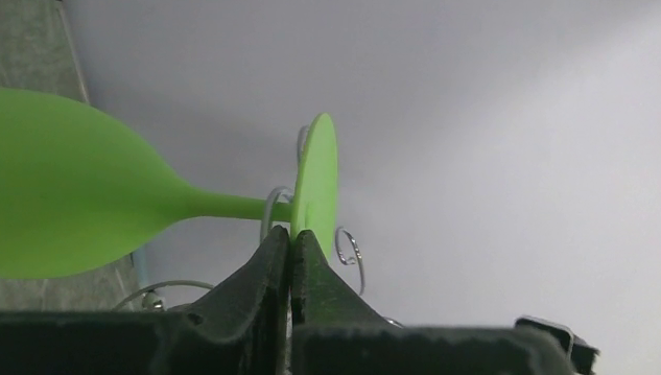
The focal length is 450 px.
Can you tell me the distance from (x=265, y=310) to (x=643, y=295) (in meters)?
0.81

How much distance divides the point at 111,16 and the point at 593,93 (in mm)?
669

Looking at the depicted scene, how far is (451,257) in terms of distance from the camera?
67.3cm

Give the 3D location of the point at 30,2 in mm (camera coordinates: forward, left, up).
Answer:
(507, 351, 217)

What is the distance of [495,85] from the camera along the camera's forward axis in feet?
1.99

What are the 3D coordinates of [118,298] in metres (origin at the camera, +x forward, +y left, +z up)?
(0.586, 0.281, -0.147)

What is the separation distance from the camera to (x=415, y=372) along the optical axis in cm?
3.2

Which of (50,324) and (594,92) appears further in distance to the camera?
(594,92)

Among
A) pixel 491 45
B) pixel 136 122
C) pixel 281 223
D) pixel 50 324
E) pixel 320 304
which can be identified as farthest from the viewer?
pixel 136 122

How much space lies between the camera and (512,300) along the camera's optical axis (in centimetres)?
69.8

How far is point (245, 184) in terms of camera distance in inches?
25.86

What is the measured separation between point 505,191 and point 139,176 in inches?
22.84

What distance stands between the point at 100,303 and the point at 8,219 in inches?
18.30

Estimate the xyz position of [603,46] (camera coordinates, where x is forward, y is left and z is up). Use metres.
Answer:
(0.595, -0.356, 0.184)

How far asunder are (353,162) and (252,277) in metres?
0.55

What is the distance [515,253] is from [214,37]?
53.1 centimetres

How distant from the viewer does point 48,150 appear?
0.490 ft

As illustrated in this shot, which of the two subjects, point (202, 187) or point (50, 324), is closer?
point (50, 324)

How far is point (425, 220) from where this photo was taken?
658 mm

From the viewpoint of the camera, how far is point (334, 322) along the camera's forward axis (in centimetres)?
7.5

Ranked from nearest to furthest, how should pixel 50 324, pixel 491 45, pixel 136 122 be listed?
1. pixel 50 324
2. pixel 491 45
3. pixel 136 122

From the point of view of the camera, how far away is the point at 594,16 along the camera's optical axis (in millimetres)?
584

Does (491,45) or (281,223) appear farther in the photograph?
(491,45)
